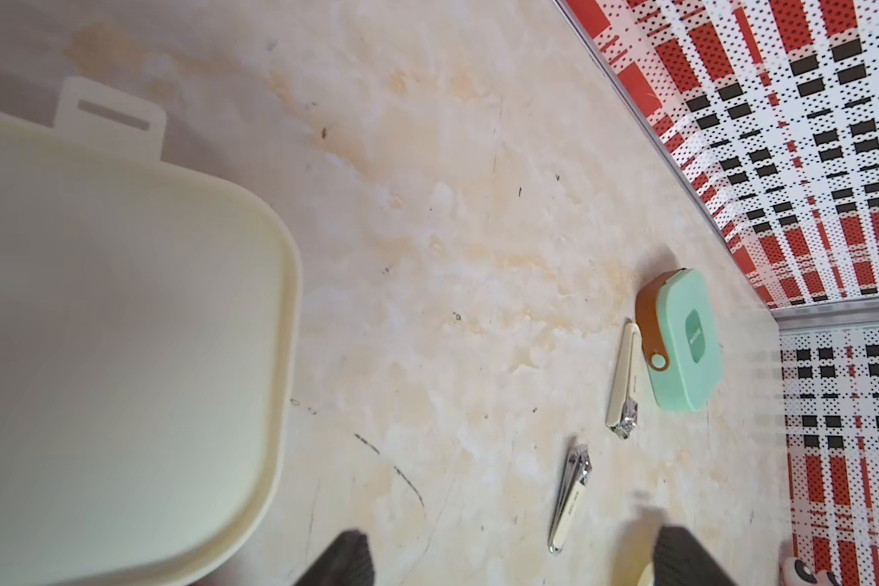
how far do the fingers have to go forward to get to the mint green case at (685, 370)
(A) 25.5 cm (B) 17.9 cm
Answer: (A) 25.5 cm
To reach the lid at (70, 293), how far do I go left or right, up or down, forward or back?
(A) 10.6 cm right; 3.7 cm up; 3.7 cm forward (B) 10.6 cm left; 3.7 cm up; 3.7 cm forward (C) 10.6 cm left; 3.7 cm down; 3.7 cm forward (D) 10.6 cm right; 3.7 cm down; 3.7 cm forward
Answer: (B) 10.6 cm left; 3.7 cm up; 3.7 cm forward
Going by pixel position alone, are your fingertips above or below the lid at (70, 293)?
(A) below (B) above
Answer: (A) below
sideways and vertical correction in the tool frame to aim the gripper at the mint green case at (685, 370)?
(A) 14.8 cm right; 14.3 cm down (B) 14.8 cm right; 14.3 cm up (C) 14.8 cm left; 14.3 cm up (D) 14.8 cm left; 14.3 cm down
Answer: (A) 14.8 cm right; 14.3 cm down
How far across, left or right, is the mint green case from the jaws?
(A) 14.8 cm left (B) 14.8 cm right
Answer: (B) 14.8 cm right
